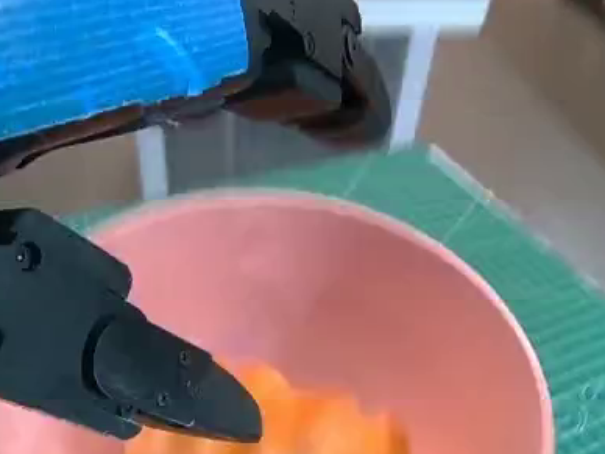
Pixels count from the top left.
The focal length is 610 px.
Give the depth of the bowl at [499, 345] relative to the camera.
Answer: 23.9 centimeters from the camera.
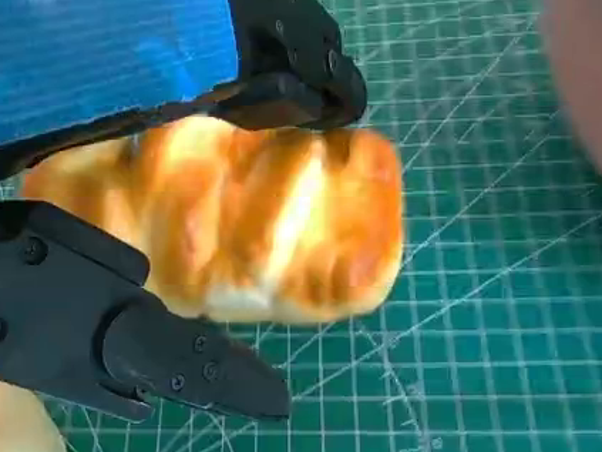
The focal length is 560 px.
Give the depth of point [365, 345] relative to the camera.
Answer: 17.4 centimeters from the camera.
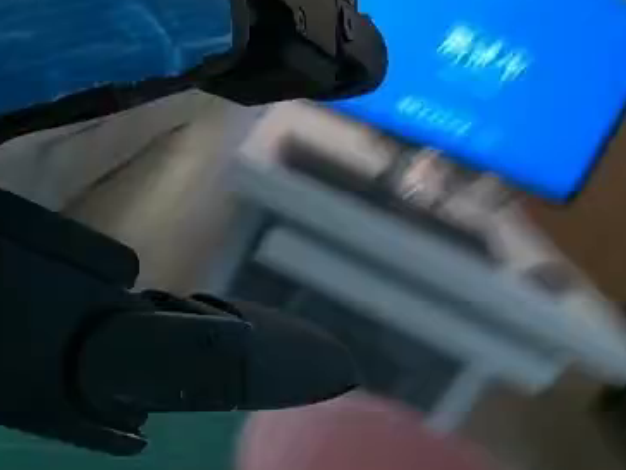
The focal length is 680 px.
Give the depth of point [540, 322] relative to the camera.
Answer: 107.3 centimeters from the camera.
